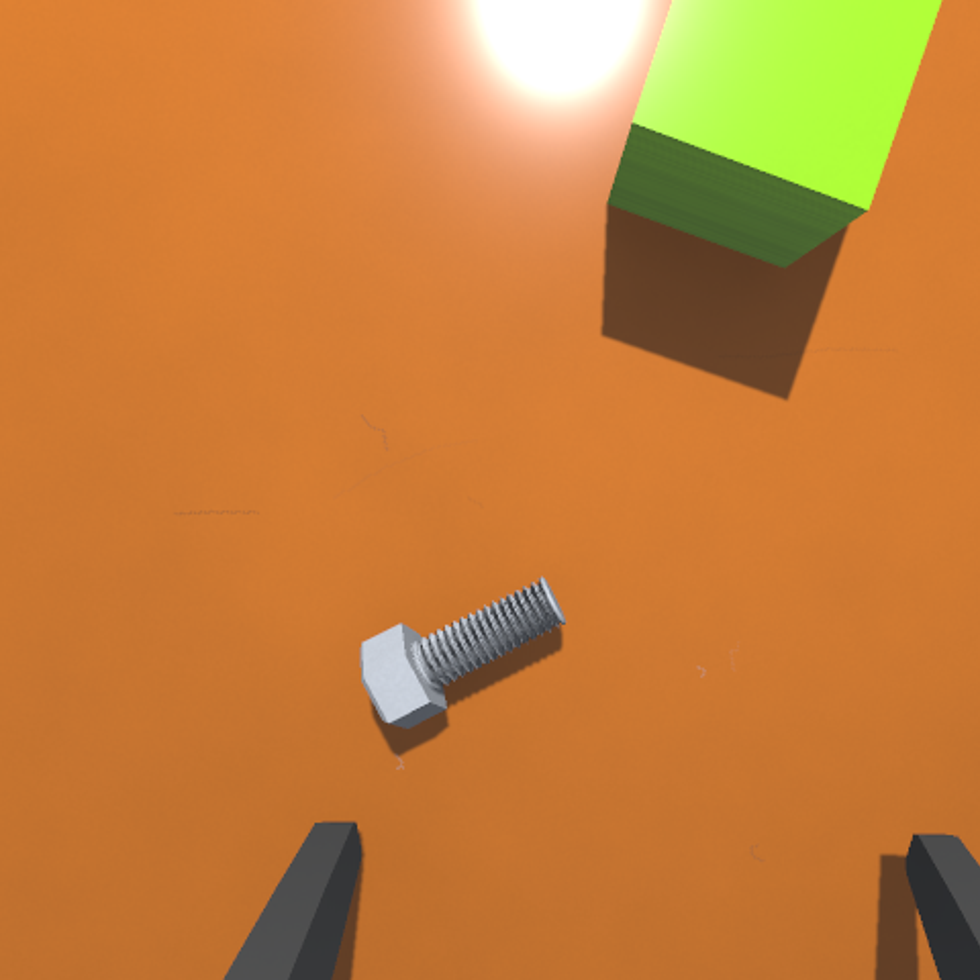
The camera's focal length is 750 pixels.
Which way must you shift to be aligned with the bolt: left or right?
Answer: left
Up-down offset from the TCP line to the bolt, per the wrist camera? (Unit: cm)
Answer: up: 3.4 cm
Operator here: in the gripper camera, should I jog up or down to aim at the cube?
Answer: up
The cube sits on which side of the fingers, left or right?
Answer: right
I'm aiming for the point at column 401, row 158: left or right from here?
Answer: left
